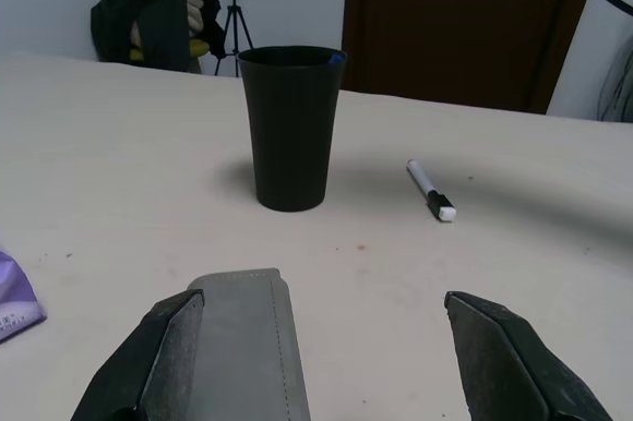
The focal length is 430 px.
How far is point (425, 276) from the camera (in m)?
0.284
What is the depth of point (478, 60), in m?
1.701
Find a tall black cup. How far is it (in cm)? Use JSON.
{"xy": [290, 130], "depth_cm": 30.9}
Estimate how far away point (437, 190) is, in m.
0.387
